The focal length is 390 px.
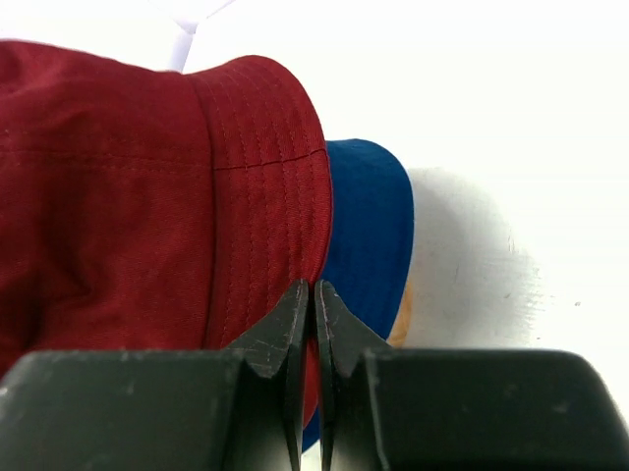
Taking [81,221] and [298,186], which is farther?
[298,186]

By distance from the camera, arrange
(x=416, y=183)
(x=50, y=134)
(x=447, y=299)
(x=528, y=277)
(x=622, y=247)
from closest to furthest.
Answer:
1. (x=50, y=134)
2. (x=622, y=247)
3. (x=528, y=277)
4. (x=447, y=299)
5. (x=416, y=183)

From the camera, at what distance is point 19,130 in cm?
12.1

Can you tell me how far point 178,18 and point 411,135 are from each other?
0.653 meters

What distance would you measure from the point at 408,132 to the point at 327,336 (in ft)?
0.897

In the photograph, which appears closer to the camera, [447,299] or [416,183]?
[447,299]

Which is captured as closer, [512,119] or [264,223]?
[264,223]

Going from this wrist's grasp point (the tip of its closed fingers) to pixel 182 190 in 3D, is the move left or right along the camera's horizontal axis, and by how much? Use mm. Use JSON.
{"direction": "left", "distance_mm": 44}

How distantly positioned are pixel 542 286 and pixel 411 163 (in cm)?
13.8

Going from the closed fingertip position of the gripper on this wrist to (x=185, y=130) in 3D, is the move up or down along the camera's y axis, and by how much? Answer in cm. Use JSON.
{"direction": "up", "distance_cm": 5.8}

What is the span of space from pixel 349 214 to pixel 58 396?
15.0 centimetres

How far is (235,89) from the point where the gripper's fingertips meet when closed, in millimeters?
92

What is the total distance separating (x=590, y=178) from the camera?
0.739 ft

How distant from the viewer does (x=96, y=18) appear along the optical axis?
2.205 ft

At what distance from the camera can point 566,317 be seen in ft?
0.698

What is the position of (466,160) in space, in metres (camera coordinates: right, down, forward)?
(0.113, -0.054, 0.283)

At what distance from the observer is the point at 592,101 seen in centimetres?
23.7

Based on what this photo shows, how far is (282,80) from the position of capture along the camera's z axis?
182 millimetres

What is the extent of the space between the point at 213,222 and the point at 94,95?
0.062 meters

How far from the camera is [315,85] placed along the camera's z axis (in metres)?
0.439

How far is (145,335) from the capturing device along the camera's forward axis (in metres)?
0.132

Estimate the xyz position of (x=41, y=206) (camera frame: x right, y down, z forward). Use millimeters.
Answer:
(-86, -9, 122)

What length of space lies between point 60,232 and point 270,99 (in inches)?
3.88

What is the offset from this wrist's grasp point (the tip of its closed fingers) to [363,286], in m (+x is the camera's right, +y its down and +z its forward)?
(0.026, 0.005, 0.029)

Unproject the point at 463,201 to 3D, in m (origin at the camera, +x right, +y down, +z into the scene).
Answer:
(0.108, -0.023, 0.275)

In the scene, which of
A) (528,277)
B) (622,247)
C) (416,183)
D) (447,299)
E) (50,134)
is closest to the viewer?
(50,134)

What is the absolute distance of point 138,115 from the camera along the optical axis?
142 millimetres
